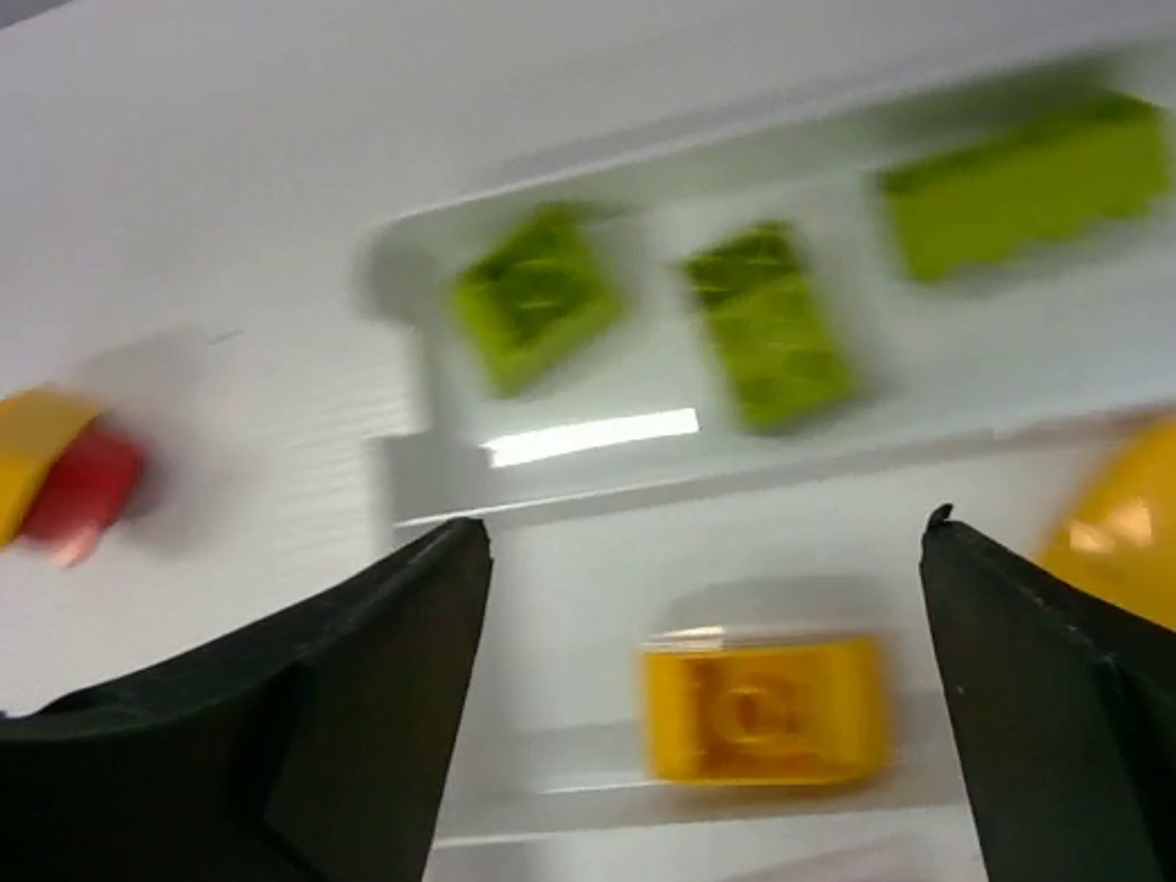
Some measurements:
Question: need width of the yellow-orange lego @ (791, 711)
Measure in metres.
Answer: approximately 0.031 metres

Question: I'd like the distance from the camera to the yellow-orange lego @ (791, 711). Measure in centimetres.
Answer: approximately 21.0 centimetres

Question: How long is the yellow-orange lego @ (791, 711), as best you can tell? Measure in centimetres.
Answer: approximately 5.8 centimetres

